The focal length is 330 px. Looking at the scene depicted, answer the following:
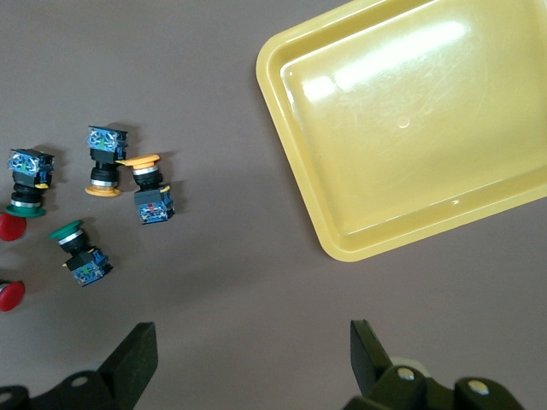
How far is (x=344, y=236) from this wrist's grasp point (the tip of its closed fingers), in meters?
0.26

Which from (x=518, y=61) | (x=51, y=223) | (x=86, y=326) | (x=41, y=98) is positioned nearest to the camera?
(x=518, y=61)

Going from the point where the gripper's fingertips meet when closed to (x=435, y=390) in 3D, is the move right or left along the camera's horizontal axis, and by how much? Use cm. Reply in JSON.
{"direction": "right", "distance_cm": 6.0}

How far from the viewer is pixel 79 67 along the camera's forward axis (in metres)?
0.38

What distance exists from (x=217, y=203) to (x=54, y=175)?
0.686ft

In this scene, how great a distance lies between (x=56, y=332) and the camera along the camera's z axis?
18.34 inches

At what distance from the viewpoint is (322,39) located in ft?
1.14

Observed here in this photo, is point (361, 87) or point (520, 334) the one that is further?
point (520, 334)

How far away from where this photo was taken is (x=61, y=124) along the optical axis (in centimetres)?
39.6

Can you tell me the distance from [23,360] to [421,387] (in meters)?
0.59

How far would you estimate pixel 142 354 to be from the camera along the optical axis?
0.13m

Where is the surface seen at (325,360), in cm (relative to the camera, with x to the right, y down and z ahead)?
(6.9, 21.4, 45.5)

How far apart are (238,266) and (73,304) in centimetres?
23.9

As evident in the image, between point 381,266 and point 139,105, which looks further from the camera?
point 381,266

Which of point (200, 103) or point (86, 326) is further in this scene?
point (86, 326)

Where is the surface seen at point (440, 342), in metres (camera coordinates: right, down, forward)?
(0.221, 0.182, 0.439)

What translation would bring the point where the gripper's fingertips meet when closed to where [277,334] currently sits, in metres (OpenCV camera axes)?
(0.013, 0.115, 0.285)

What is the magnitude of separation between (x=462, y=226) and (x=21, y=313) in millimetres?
602

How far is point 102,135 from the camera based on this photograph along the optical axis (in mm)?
369

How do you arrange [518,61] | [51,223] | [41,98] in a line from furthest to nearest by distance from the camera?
1. [51,223]
2. [41,98]
3. [518,61]

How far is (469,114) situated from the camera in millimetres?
370

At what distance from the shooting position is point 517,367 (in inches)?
17.40

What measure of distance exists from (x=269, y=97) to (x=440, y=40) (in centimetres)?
19.5

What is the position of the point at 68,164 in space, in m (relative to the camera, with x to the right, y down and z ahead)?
(-0.257, -0.052, 0.408)

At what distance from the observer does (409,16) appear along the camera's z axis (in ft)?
1.15

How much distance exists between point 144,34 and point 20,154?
19.8 centimetres

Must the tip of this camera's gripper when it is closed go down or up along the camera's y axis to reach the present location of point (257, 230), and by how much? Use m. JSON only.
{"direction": "up", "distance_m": 0.030}
